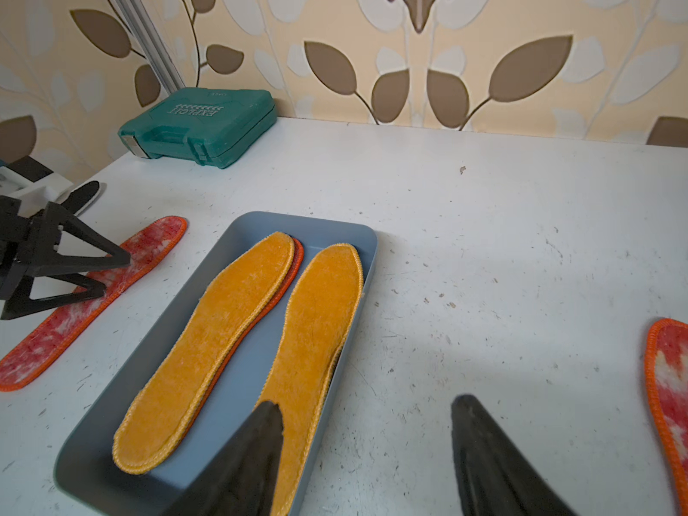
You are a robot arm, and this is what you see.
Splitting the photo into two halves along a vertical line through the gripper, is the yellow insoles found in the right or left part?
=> Left
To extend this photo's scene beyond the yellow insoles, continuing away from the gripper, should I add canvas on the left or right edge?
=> Left
